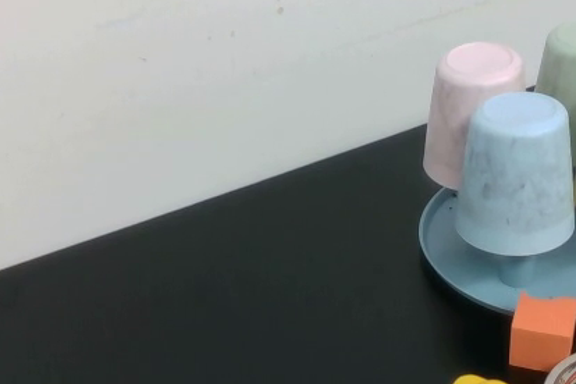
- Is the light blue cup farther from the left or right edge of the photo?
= left
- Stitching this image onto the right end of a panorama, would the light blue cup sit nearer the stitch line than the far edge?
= no
